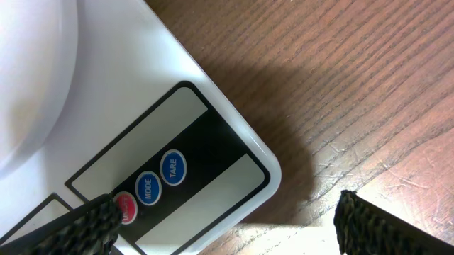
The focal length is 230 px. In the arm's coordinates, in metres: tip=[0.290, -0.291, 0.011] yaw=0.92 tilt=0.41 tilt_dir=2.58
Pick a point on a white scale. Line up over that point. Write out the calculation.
White scale: at (156, 64)
Going straight down, the gripper lands at: (226, 207)
Gap right in the picture ≈ -0.027 m
Gap up in the picture ≈ 0.059 m
Picture right, in the arm's axes = (cos(yaw), sin(yaw)) = (cos(0.92), sin(0.92)) = (0.606, 0.796)
Picture up, in the arm's axes = (-sin(yaw), cos(yaw)) = (-0.796, 0.606)
Move = gap right × picture right + gap up × picture up = -0.027 × (0.606, 0.796) + 0.059 × (-0.796, 0.606) = (-0.063, 0.014) m
Goal = tip + move = (0.290, -0.291) + (-0.063, 0.014) = (0.227, -0.277) m
Length of the move = √((-0.063)² + 0.014²) = 0.065 m
Lined up before the move (within 0.02 m)? 0.065 ≥ 0.02, so no
